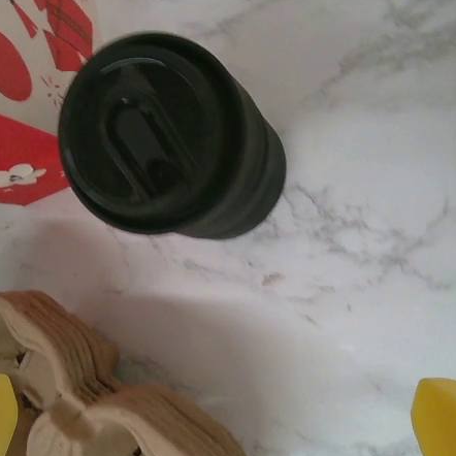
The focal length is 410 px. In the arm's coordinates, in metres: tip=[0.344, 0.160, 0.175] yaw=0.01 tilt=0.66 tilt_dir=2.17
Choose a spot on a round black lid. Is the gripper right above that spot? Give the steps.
Round black lid: pixel (153, 125)
Spot straight below the gripper: (322, 325)
Error right in the image ≈ -0.048 m
Error up in the image ≈ 0.089 m
Image right, in the arm's axes = (cos(yaw), sin(yaw)) = (cos(0.01), sin(0.01)) = (1.000, 0.010)
Image up, in the arm's axes = (-sin(yaw), cos(yaw)) = (-0.010, 1.000)
Move = error right × image right + error up × image up = -0.048 × (1.000, 0.010) + 0.089 × (-0.010, 1.000) = (-0.049, 0.089) m
Target = tip + move = (0.344, 0.160) + (-0.049, 0.089) = (0.295, 0.249) m
Length of the move = √((-0.049)² + 0.089²) = 0.102 m
Lined up (within 0.02 m)? 0.102 ≥ 0.02, so no
